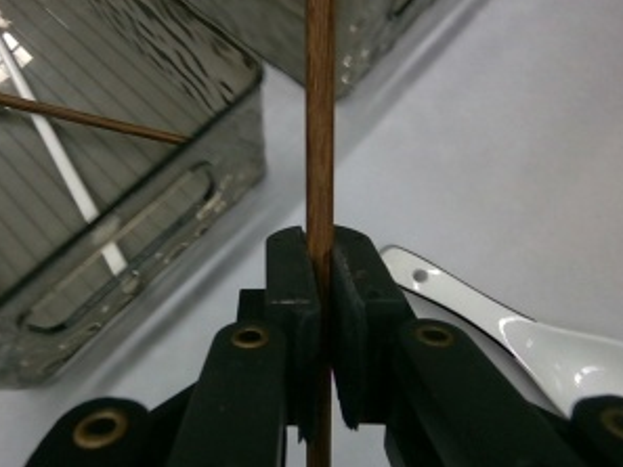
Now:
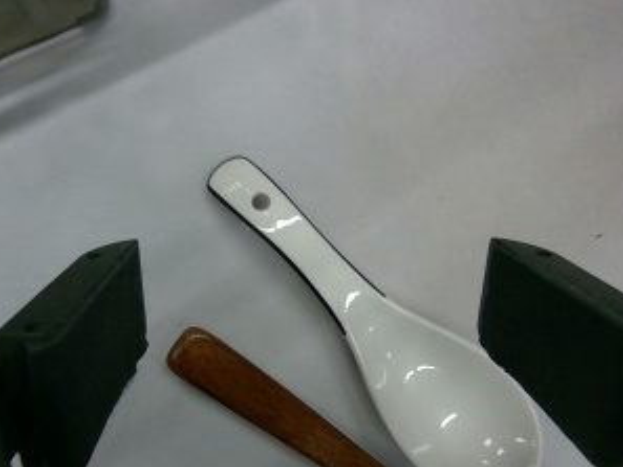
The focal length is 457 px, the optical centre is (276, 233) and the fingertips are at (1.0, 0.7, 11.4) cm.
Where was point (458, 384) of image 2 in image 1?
out of view
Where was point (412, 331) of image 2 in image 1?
[566, 342]
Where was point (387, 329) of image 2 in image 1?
[544, 344]
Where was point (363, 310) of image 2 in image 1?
[518, 332]
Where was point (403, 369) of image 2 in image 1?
[570, 373]
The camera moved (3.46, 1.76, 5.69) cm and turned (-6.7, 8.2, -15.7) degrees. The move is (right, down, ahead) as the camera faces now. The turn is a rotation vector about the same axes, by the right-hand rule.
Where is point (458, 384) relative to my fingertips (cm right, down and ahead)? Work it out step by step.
Match in image 1: out of view, so can't triangulate
Depth by eye: about 14.9 cm
Right of the camera = (x - centre x) * depth / focal length = (458 - 276) * 14.9 / 457 = 5.9 cm
Down from the camera = (y - centre y) * depth / focal length = (384 - 233) * 14.9 / 457 = 4.9 cm
From the fingertips = (right, down, depth) - fingertips = (5.9, 4.9, 14.9) - (1.0, 0.7, 11.4) = (4.9, 4.2, 3.5) cm
If I closed now, would that point be between the fingertips? no
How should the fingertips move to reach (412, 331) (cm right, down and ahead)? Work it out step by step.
Match in image 1: (566, 342)
Lens distortion: small, but the parallax is too slight for a reliable depth
Depth by eye: about 15.1 cm
Right of the camera = (x - centre x) * depth / focal length = (412 - 276) * 15.1 / 457 = 4.5 cm
Down from the camera = (y - centre y) * depth / focal length = (331 - 233) * 15.1 / 457 = 3.2 cm
From the fingertips = (right, down, depth) - fingertips = (4.5, 3.2, 15.1) - (1.0, 0.7, 11.4) = (3.5, 2.5, 3.7) cm
If I closed now, would that point be between the fingertips? no
